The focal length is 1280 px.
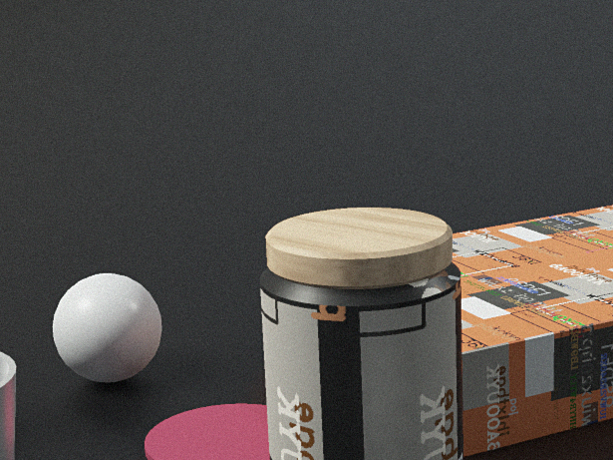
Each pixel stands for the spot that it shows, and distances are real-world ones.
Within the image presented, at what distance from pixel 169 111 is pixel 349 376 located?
132.5cm

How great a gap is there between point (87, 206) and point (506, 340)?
674 mm

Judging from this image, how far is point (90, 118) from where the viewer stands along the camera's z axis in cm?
176.9

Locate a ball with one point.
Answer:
(107, 327)

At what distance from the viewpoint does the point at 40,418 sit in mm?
735

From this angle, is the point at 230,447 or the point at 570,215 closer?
the point at 230,447

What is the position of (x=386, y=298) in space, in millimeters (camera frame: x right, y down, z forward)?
(31, 27, 501)

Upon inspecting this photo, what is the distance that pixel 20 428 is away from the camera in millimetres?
722

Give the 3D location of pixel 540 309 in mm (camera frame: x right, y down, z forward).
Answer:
(128, 44, 709)

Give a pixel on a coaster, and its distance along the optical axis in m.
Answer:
[212,443], 0.683 m

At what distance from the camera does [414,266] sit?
0.504m

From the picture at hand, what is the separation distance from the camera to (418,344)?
1.668 ft

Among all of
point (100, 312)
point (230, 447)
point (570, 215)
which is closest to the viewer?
point (230, 447)

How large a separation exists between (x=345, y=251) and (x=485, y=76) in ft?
4.982

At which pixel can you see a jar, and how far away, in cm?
(363, 347), 50.3 cm

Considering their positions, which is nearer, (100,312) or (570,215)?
(100,312)

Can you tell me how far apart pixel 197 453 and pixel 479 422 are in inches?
5.81

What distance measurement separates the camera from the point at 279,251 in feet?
1.690

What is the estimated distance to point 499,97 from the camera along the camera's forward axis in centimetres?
177.7

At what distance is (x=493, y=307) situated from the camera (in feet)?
2.349
